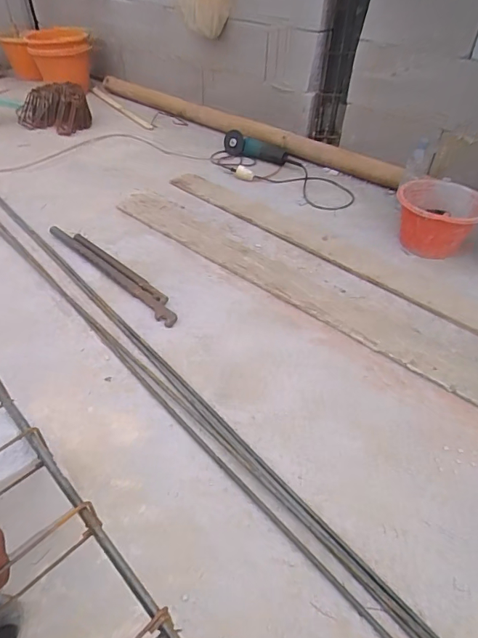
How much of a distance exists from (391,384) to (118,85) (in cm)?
241.6

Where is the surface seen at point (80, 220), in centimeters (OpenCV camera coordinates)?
(-61.1, -38.1, 159.6)

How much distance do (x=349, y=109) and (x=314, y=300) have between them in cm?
103.6

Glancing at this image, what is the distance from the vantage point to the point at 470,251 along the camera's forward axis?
130.3cm

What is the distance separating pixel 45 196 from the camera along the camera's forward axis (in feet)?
5.63

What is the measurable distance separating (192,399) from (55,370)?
33.2 cm

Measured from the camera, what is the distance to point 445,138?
1443 mm

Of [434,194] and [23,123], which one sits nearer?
[434,194]

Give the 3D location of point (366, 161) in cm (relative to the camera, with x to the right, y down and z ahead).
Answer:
(49.0, -60.4, 158.6)

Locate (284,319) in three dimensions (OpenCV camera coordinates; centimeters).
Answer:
(11.6, 0.1, 105.1)

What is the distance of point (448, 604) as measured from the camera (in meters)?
0.60

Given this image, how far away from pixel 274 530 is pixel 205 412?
0.25m

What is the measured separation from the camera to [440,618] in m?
0.59

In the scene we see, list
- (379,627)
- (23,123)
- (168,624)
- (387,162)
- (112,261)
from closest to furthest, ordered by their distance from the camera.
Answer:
(168,624) < (379,627) < (112,261) < (387,162) < (23,123)

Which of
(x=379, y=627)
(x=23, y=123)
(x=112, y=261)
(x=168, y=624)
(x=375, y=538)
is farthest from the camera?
(x=23, y=123)

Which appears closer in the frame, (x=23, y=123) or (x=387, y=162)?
(x=387, y=162)

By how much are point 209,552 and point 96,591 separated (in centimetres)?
16.7

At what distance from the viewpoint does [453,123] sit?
141.0 centimetres

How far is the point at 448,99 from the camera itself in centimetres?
137.8

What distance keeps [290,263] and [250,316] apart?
26.5cm

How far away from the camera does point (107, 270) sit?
1.16 meters

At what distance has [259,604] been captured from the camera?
58.7 cm

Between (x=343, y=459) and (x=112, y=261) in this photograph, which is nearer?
(x=343, y=459)
